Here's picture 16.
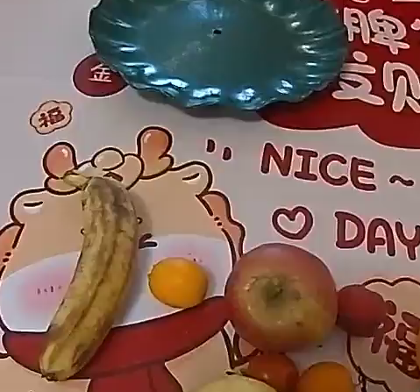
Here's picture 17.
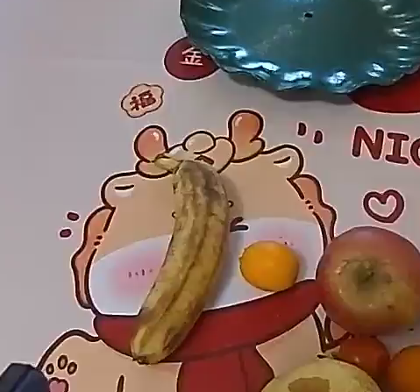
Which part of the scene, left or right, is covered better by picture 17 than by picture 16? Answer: Left
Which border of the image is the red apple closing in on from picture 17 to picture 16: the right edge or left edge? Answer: Left edge
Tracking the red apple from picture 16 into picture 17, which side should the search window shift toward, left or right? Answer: Right
